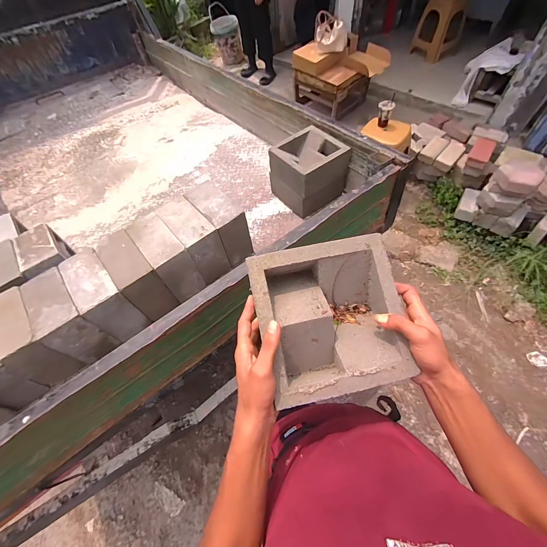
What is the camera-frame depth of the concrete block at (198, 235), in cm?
90.1
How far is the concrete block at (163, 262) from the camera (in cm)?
86.8
